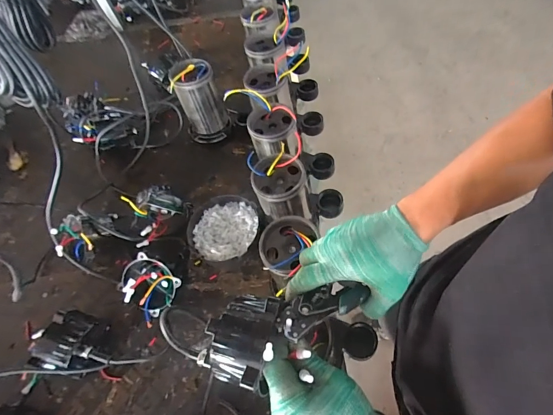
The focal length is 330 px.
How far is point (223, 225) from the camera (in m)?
0.658
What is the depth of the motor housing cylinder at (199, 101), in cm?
79.1
